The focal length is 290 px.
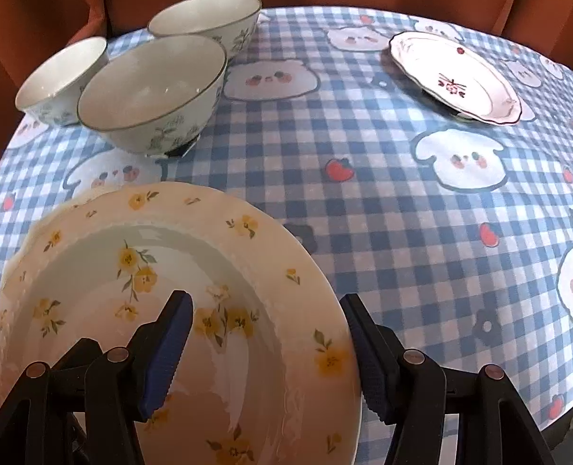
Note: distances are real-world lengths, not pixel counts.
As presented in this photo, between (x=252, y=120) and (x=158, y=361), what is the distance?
0.742ft

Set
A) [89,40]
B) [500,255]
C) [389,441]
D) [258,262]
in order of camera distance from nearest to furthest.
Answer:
[258,262]
[389,441]
[500,255]
[89,40]

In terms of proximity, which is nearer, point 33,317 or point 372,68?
point 33,317

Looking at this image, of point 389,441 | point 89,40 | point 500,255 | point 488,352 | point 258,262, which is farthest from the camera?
point 89,40

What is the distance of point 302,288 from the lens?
10.5cm

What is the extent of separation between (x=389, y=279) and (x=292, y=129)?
149mm

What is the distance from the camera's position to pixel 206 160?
0.231 m

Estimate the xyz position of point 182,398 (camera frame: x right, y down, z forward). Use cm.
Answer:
(-4.5, 7.5, 11.0)

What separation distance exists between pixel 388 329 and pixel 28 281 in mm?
182

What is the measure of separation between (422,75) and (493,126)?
103 mm

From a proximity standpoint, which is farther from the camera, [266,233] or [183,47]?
[183,47]

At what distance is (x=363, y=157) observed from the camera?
0.766 feet

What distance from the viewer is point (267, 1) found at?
357mm

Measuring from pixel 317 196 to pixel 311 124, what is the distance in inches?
3.01

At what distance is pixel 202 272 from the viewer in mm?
127

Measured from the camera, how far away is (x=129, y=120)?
0.211 metres

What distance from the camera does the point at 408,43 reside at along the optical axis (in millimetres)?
283

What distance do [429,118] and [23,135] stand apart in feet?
1.651

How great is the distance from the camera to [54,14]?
0.285 m

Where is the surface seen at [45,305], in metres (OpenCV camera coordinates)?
(-0.137, 0.044, 0.122)

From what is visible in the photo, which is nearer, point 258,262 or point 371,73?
point 258,262

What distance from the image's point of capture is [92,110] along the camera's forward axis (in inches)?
7.07

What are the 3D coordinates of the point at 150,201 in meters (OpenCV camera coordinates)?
(-0.067, -0.015, 0.134)
